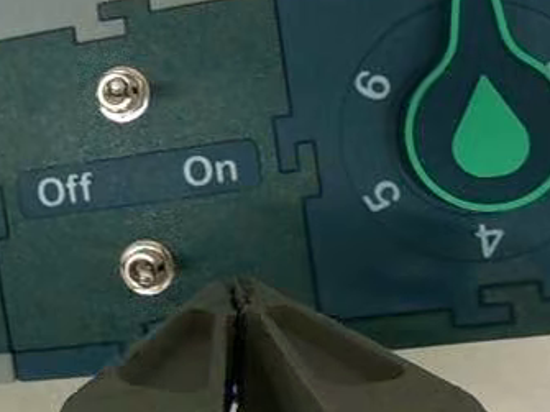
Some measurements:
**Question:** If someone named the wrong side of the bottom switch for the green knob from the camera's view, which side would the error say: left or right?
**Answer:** left

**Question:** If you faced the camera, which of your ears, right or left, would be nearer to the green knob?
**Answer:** left

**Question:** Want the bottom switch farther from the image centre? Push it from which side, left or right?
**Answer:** right

